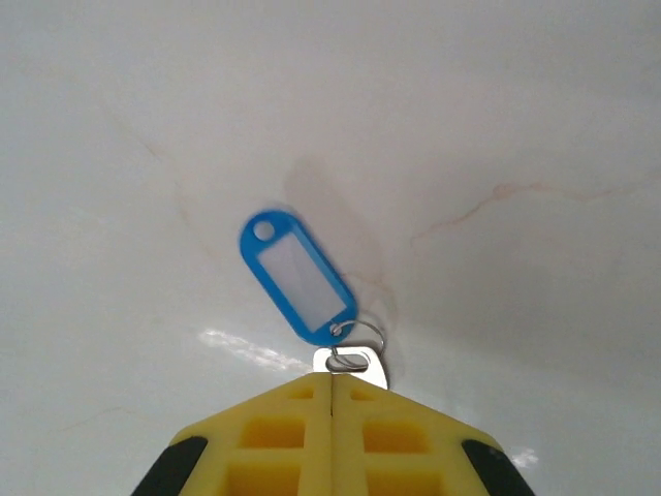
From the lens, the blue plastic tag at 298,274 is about 138 millimetres away.
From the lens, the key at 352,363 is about 137 millimetres away.
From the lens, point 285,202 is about 137 millimetres away.
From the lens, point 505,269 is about 119 millimetres away.
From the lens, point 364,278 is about 132 millimetres away.
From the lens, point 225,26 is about 136 millimetres away.
